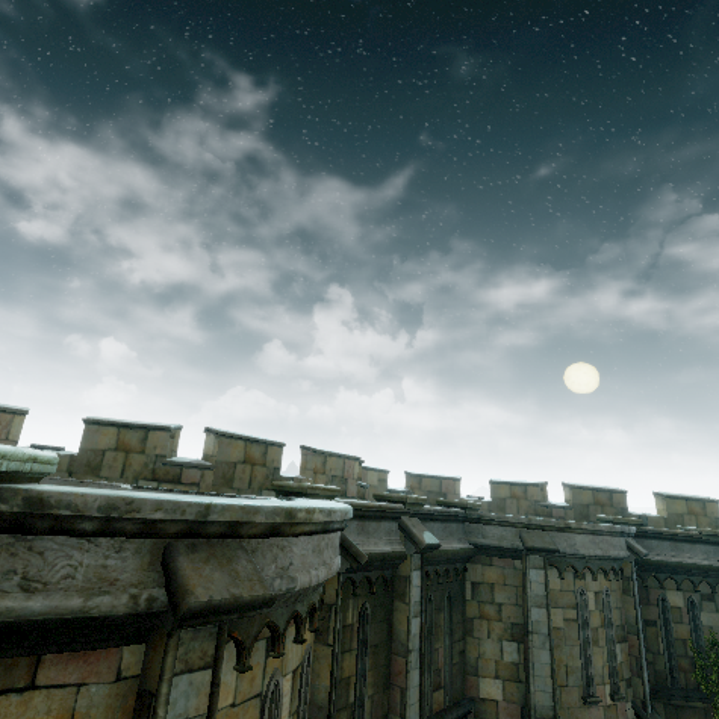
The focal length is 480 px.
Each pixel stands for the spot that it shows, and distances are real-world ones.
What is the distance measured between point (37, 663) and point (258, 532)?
1.86 metres

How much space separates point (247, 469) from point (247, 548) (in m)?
8.47

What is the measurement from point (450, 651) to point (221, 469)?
7.30 metres

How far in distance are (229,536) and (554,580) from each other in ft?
41.3

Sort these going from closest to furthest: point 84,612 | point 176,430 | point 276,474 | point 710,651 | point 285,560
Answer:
point 84,612, point 285,560, point 176,430, point 276,474, point 710,651

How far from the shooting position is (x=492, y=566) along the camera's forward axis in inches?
556

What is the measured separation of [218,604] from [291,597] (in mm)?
1869

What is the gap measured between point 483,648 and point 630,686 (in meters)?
4.66

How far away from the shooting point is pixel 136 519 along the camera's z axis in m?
3.60

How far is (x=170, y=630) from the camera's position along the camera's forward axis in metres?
3.70

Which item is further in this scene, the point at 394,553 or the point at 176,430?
the point at 176,430

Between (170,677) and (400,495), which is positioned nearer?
(170,677)

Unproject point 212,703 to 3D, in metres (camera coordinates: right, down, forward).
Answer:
(-1.20, 2.75, 3.98)

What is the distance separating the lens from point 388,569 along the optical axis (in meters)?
11.1

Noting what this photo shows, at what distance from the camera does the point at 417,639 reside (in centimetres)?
1108

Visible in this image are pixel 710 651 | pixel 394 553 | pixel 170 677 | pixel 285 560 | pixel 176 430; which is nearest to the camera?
pixel 170 677

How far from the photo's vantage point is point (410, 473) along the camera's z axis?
917 inches

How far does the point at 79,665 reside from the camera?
3.56 meters

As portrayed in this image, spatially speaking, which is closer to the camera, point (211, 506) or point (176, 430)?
point (211, 506)

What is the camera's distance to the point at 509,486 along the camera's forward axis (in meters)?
22.7

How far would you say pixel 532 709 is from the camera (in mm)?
12986

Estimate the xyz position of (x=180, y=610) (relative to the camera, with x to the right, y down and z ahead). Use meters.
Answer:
(-1.30, 1.81, 3.50)

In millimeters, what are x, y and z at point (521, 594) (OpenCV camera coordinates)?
(4184, 6245, 13943)
